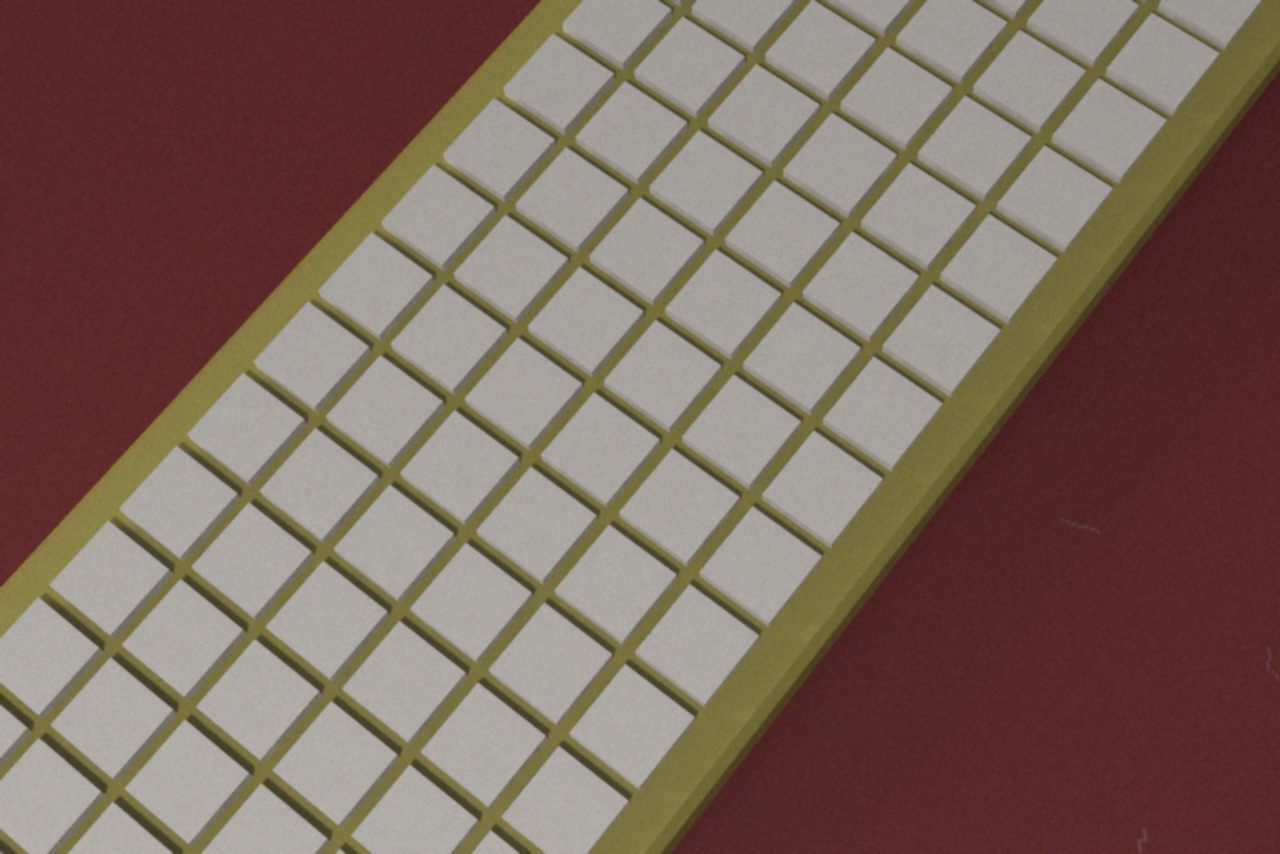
Measured from the camera, point (97, 644) is 38 cm away.
The camera sees point (300, 847) at a depth of 36 cm.
The real-world distance between point (287, 632) and point (561, 653) is approximately 5 cm.
The distance from the camera to point (1064, 101) is 41 cm.
